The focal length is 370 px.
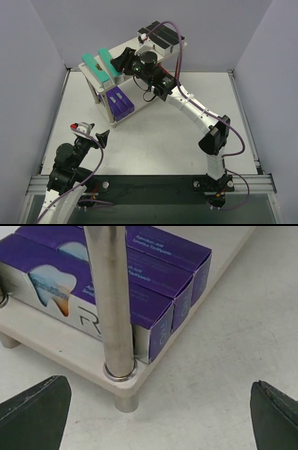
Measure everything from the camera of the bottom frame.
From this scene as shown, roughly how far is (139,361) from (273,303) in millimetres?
226

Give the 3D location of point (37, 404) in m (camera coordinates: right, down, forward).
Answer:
(-0.034, 0.021, 0.115)

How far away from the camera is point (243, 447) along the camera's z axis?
354mm

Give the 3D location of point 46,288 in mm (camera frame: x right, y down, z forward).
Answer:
(-93, -45, 346)

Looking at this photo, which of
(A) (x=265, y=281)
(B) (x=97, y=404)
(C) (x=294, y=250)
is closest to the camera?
(B) (x=97, y=404)

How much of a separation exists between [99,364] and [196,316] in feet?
0.55

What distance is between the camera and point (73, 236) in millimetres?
377

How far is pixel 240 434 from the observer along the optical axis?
363 millimetres

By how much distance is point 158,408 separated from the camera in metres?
0.38

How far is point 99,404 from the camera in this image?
0.39 m

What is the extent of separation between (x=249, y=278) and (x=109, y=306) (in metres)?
0.30

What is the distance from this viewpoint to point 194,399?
1.273ft

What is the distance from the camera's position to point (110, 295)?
25.1 centimetres

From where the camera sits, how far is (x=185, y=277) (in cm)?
33.9

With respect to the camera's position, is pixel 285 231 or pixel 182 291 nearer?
pixel 182 291

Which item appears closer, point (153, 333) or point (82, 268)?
point (153, 333)

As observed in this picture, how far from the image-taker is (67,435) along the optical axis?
0.37m

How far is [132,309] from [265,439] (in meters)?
0.20

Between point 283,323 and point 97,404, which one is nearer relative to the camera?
point 97,404

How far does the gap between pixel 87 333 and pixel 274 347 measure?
21.9 cm

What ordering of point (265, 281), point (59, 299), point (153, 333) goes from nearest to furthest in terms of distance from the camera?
point (153, 333), point (59, 299), point (265, 281)

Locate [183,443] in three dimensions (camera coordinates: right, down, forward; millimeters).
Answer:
(34, 103, 358)

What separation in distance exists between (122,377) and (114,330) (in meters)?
0.06
